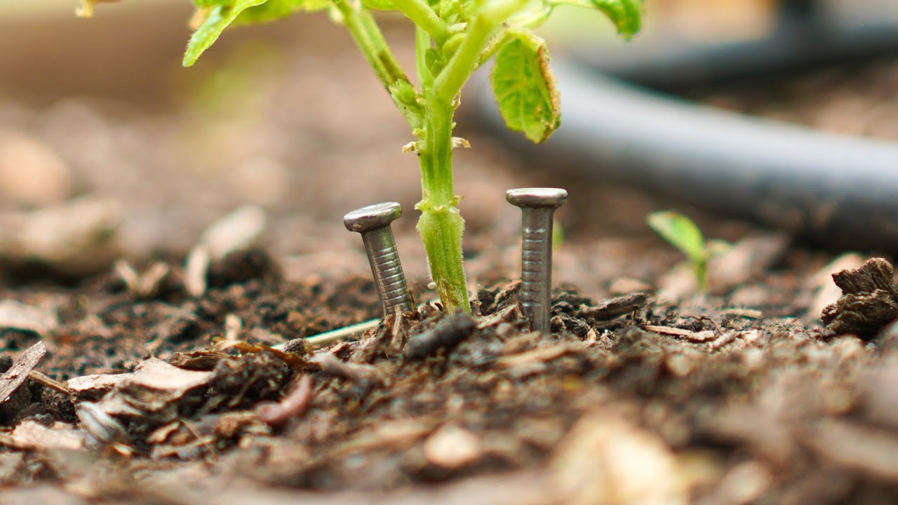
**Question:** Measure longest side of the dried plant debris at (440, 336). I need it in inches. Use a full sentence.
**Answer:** In real life, the dried plant debris at (440, 336) is about 0.4 inches long.

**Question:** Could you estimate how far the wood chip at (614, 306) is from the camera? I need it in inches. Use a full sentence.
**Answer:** The depth of the wood chip at (614, 306) is 6.5 inches.

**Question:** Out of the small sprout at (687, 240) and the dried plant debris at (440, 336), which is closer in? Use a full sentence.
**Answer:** When the small sprout at (687, 240) and the dried plant debris at (440, 336) are compared by distance to the camera, the closer is the dried plant debris.

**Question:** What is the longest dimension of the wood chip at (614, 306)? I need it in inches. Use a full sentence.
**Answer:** The longest visible dimension of the wood chip at (614, 306) is 0.5 inches.

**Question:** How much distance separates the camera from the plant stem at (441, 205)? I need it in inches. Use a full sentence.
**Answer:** The camera sees the plant stem at (441, 205) at a depth of 5.9 inches.

